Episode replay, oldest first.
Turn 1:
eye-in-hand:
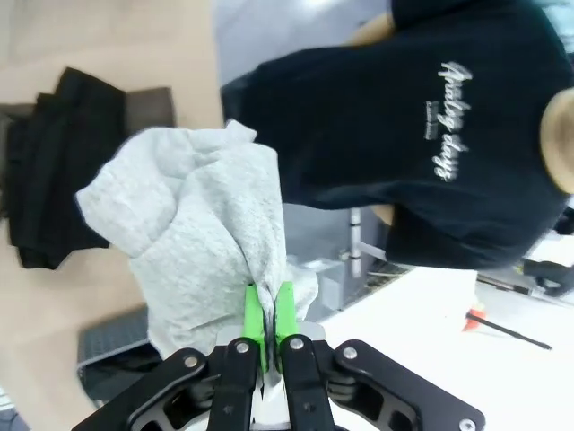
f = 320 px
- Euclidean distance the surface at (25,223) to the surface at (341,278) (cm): 184
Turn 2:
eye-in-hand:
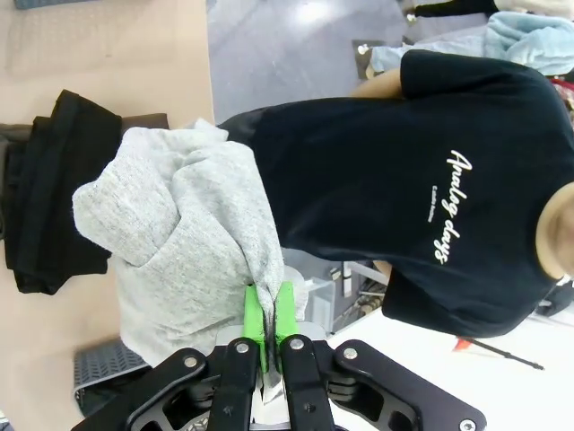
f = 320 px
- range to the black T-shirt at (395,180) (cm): 44
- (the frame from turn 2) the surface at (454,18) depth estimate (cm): 273
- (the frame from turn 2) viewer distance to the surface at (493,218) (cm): 35
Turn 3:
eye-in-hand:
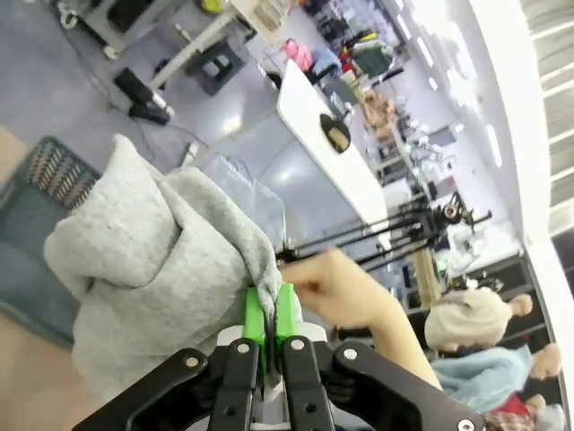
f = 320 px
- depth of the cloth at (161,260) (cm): 13
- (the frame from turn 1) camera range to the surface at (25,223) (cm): 32
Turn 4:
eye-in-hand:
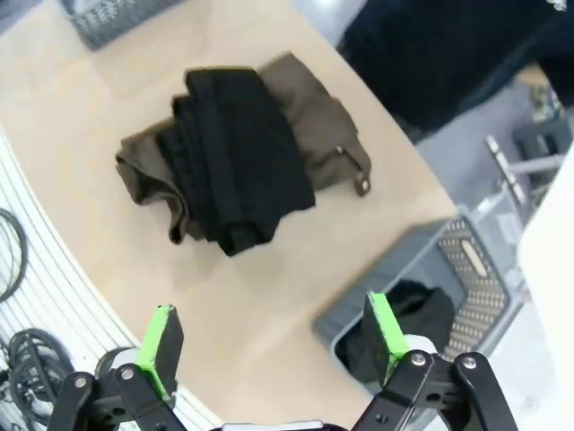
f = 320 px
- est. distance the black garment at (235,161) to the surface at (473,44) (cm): 44
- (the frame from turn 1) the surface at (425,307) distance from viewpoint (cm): 123
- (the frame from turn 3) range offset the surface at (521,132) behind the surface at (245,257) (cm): 463
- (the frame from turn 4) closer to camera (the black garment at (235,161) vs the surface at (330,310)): black garment at (235,161)
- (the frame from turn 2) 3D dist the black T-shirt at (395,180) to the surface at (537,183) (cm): 20
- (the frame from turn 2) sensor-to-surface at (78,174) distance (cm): 38
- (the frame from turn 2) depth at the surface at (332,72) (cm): 187
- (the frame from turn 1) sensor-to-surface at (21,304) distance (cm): 42
